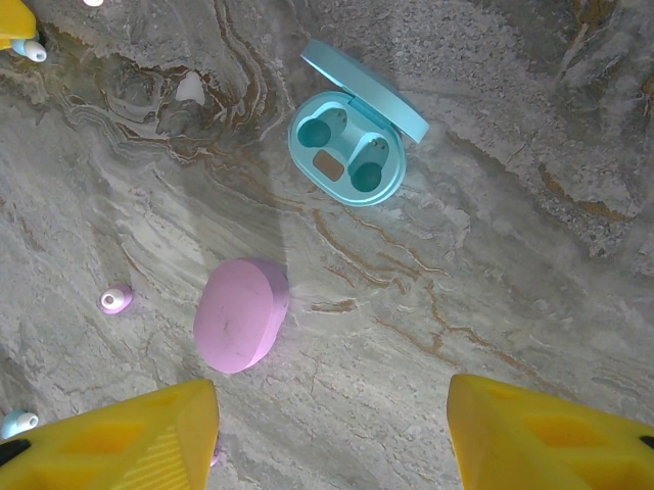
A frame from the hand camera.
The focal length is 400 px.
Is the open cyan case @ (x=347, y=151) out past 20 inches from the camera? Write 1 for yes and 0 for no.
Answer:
0
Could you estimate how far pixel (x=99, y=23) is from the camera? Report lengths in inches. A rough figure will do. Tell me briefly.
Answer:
Roughly 10 inches from the viewpoint.
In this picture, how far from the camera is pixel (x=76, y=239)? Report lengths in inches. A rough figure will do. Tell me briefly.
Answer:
Looks like 11 inches.
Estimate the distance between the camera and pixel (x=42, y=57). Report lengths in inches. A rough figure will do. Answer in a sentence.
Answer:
The camera is 11 inches from pixel (x=42, y=57).
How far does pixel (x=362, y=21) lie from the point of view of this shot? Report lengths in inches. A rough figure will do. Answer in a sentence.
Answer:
The camera is 8 inches from pixel (x=362, y=21).
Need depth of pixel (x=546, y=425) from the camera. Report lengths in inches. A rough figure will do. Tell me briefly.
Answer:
Roughly 3 inches from the viewpoint.
